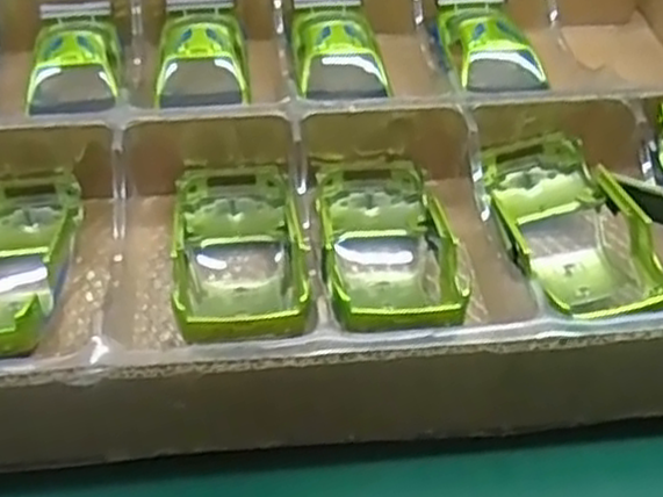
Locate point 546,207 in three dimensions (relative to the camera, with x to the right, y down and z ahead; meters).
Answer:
(0.100, -0.019, 0.406)

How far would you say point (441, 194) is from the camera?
417 millimetres

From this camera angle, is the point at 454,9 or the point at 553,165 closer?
the point at 553,165

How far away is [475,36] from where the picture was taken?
0.474 metres

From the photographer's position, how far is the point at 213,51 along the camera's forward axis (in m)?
0.461

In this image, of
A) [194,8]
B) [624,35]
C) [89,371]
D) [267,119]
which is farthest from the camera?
[624,35]

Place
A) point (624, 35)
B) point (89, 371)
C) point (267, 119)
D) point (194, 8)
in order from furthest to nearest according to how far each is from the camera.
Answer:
point (624, 35)
point (194, 8)
point (267, 119)
point (89, 371)

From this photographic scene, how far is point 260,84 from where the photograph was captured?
0.503m

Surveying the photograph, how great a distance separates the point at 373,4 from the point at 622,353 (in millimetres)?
285

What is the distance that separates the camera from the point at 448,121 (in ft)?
1.333

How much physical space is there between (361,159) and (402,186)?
25 millimetres

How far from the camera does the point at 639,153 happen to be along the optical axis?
401 millimetres

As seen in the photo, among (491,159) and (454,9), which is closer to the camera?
(491,159)

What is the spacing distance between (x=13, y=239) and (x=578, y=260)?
0.256 metres

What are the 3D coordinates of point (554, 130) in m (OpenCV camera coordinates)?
(0.108, -0.057, 0.422)

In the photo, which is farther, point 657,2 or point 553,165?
point 657,2

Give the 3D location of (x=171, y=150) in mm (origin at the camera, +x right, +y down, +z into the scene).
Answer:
(-76, -46, 406)

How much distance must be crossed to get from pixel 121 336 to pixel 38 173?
0.101 metres

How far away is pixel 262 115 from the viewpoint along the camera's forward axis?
403mm

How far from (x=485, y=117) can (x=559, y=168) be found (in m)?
0.043

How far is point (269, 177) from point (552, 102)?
141 mm

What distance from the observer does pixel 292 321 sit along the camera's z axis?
313 millimetres

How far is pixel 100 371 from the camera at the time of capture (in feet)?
0.955
